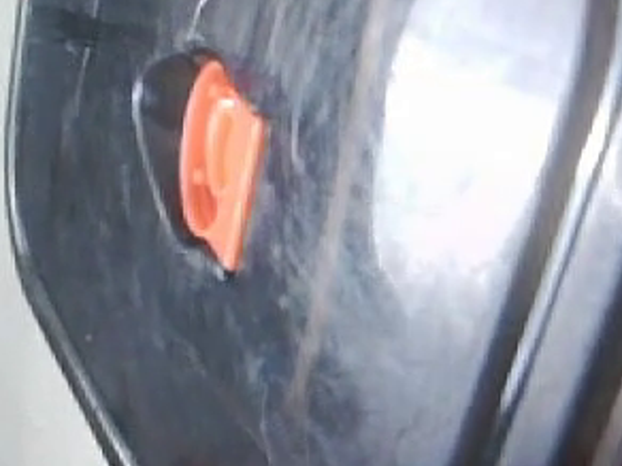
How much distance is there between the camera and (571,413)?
0.101 metres

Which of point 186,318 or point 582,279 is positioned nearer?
point 582,279

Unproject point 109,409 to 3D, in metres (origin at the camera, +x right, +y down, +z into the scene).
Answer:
(-0.036, 0.032, 0.192)

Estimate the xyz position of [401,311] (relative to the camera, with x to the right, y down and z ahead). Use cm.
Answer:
(1.1, 0.9, 12.3)

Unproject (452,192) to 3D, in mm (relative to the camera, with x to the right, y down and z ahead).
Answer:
(16, -5, 115)

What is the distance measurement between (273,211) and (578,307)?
58 mm

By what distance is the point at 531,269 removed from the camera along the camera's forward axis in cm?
10.6

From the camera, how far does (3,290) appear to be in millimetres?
585

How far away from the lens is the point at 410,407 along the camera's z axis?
0.120 metres

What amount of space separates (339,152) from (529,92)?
0.034 metres

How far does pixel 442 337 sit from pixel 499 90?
2.8 centimetres

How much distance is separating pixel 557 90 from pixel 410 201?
25 millimetres

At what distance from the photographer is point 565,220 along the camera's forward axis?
0.336 ft

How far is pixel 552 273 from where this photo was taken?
0.339 feet

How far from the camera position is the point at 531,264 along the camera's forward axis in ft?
0.346

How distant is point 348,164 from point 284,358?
0.029 metres

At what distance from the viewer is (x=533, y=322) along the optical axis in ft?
0.345

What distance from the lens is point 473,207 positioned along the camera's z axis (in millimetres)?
113
